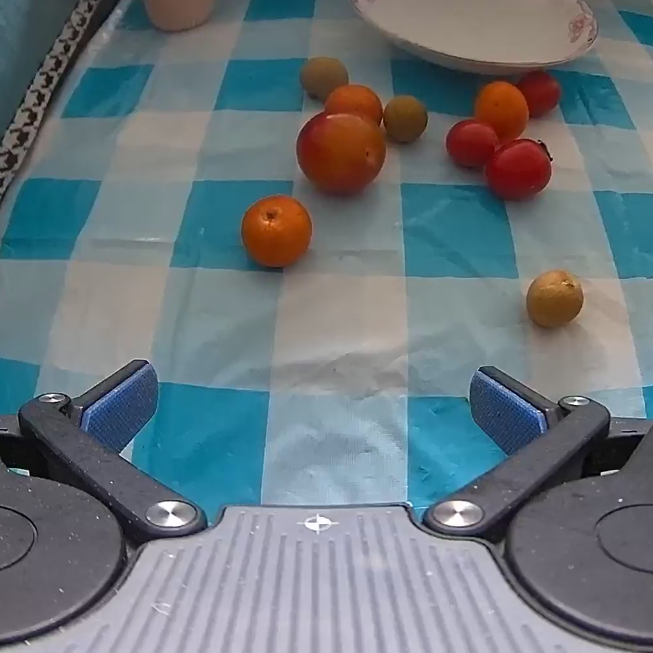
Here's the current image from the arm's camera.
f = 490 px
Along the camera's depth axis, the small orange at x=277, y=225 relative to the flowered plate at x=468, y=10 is closer.
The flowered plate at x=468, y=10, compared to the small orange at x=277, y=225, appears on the right side in the image.
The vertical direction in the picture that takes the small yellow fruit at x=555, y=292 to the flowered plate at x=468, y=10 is up.
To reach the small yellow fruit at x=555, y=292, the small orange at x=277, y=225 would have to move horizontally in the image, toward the right.
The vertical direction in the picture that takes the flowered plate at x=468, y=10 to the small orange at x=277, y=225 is down.
